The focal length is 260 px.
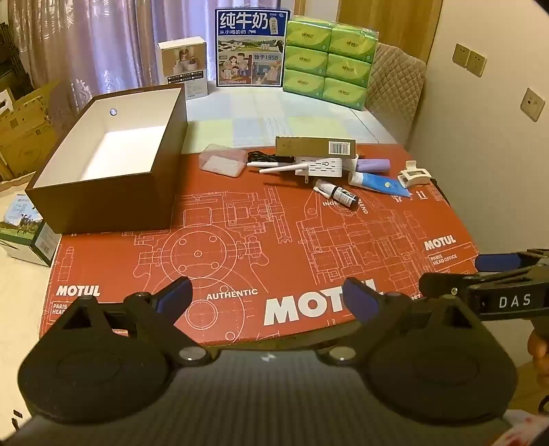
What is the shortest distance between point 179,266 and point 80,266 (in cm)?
17.7

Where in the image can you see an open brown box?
[113,171]

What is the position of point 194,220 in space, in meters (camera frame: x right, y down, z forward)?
(-0.121, 0.004, 0.410)

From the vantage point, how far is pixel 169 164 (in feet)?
1.346

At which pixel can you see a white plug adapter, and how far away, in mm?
(320, 167), 442 mm

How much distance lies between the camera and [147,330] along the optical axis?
0.070 meters

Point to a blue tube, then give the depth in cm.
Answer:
(377,181), 48.1 cm

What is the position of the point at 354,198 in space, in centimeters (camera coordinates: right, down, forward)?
(15.1, -3.3, 43.2)

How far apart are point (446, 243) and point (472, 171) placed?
2.137 ft

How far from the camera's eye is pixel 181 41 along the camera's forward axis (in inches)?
23.20

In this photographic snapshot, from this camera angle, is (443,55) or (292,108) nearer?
(292,108)

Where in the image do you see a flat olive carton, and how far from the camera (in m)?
(314, 147), 0.430 m

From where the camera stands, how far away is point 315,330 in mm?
303

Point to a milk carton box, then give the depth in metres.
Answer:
[252,47], 0.680 metres

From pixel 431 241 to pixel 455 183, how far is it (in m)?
0.714

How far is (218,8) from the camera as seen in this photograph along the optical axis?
56.5 centimetres

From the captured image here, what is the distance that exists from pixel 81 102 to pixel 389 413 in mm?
2100

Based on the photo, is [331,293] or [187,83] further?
[187,83]

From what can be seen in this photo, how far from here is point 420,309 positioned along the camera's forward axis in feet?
0.260

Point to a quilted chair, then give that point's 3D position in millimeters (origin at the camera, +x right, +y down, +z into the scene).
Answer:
(394,85), at (528, -550, 874)

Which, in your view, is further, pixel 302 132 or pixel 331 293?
pixel 302 132

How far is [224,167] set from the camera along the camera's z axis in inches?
19.41

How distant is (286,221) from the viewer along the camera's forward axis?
42.0 centimetres
